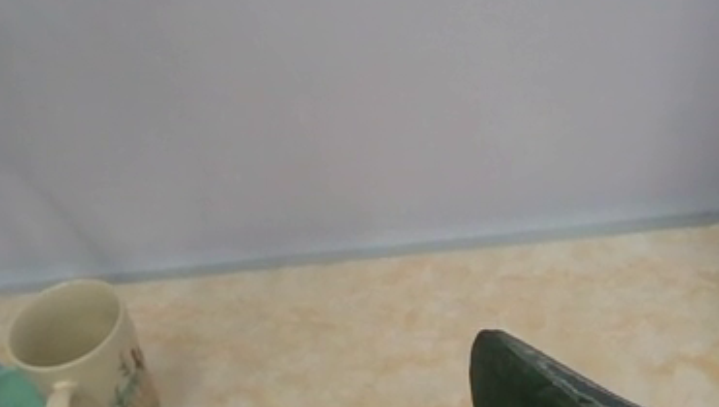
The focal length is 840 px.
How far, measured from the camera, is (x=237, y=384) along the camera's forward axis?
0.706 meters

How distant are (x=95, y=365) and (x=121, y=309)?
0.153 ft

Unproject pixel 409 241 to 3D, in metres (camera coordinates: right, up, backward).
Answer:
(0.046, -0.038, -0.835)

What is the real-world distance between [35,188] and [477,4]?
1.484ft

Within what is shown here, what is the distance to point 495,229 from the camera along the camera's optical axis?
0.831m

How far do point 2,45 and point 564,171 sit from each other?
1.697 feet

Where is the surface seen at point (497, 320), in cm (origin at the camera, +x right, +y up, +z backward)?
(11.4, -10.0, -72.9)

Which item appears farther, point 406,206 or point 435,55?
point 406,206

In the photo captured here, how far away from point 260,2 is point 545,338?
14.19 inches

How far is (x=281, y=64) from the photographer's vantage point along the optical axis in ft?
2.380

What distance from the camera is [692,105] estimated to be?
75.5 cm

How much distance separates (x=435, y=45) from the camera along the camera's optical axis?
71.7 cm

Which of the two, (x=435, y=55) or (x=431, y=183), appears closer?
(x=435, y=55)

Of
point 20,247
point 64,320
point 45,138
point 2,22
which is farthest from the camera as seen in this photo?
point 20,247

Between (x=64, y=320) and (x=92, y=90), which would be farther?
(x=92, y=90)

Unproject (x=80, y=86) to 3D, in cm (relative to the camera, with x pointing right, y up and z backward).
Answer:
(-25.2, 10.6, -73.4)

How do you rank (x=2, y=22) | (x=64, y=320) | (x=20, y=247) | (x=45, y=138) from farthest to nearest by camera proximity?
(x=20, y=247) > (x=45, y=138) > (x=2, y=22) > (x=64, y=320)

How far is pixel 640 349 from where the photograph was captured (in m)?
0.687

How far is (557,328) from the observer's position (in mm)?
713

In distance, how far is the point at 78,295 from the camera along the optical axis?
626mm

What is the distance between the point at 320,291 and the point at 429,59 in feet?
0.763

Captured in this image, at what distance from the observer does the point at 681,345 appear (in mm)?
685

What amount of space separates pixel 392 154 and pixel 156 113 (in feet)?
0.720
